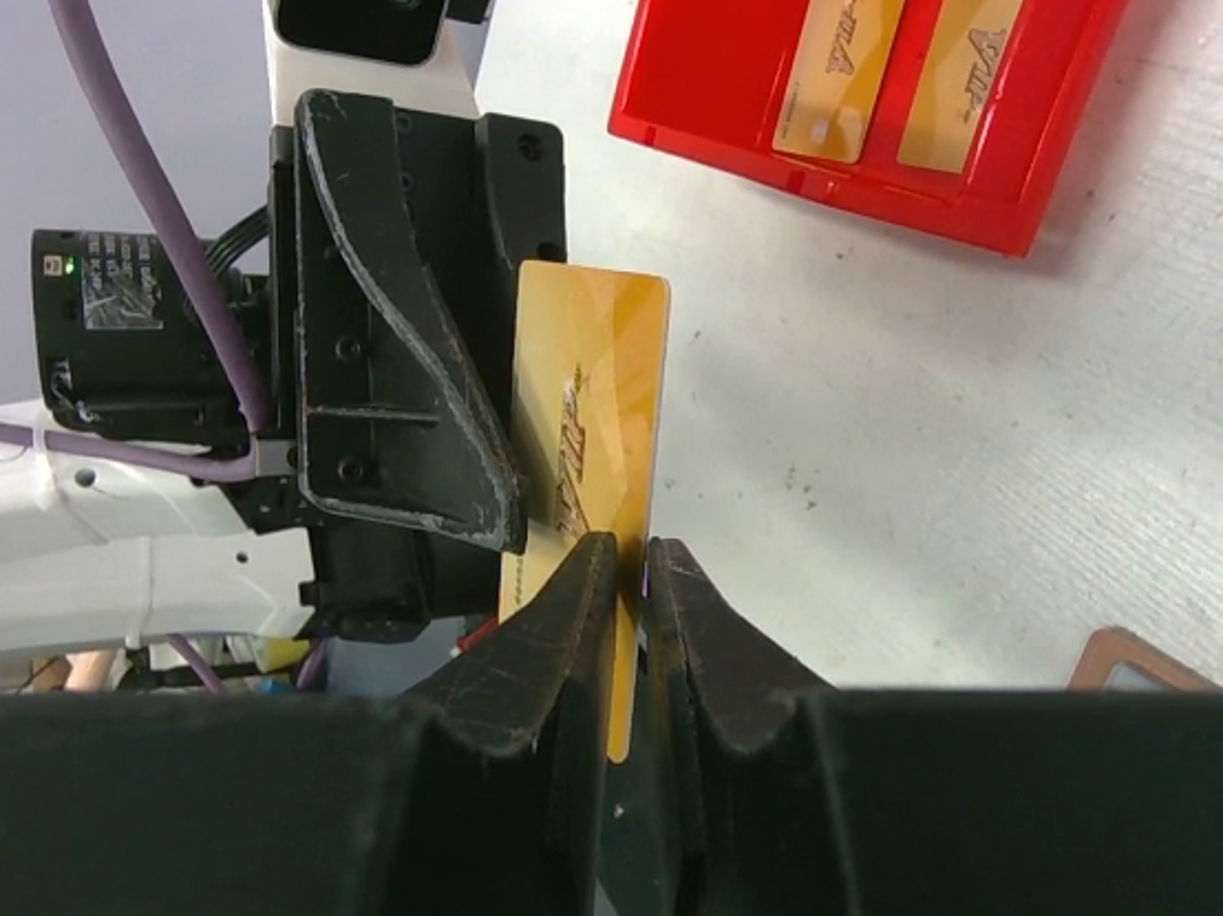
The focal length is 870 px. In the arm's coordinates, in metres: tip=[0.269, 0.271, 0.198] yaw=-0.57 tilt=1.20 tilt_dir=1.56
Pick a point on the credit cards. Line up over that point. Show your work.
Credit cards: pixel (597, 360)
Going straight down, the gripper lands at: (1153, 520)
Error right in the image ~ -0.003 m
Error up in the image ~ 0.034 m
Image right, in the arm's axes = (cos(yaw), sin(yaw)) = (cos(-0.57), sin(-0.57)) = (0.842, -0.540)
Image up, in the arm's axes = (-sin(yaw), cos(yaw)) = (0.540, 0.842)
Move = error right * image right + error up * image up = -0.003 * (0.842, -0.540) + 0.034 * (0.540, 0.842) = (0.016, 0.030) m
Target = tip + move = (0.269, 0.271) + (0.016, 0.030) = (0.285, 0.301) m
Distance to move = sqrt(0.016**2 + 0.030**2) = 0.034 m
Lined up before moving (within 0.02 m)? 0.034 >= 0.02, so no
